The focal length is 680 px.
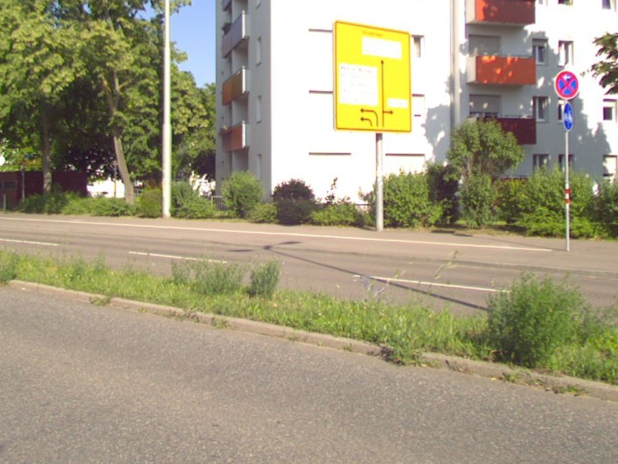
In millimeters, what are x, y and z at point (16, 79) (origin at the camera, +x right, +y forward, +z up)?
(-11368, 25600, 5724)

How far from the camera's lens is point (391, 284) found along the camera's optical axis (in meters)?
10.9

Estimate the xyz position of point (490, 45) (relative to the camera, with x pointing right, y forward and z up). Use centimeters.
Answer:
(838, 3126, 839)

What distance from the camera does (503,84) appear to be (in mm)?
30352

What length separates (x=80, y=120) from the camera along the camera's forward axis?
33185 mm

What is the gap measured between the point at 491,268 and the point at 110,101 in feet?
66.4

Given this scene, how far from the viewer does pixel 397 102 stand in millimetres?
19583

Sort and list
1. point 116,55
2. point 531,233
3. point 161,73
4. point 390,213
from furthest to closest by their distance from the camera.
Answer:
point 161,73
point 116,55
point 390,213
point 531,233

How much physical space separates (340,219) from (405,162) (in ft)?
33.6

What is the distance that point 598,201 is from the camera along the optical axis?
711 inches

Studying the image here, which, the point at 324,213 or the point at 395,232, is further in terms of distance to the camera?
the point at 324,213

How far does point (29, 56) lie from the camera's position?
96.8 feet

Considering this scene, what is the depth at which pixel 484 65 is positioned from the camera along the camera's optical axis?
30.0m

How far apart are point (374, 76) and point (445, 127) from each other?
13107 mm

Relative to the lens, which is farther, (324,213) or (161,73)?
(161,73)

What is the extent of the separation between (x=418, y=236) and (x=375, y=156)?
38.2 feet

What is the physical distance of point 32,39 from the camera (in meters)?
23.9

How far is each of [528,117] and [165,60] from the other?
16.9 m

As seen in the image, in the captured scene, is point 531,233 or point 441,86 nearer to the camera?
point 531,233

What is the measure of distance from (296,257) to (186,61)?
1649 cm

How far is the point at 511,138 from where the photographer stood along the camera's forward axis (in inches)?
746

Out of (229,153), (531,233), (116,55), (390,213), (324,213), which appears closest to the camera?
(531,233)

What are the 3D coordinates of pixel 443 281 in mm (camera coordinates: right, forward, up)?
(2180, 11321, -776)
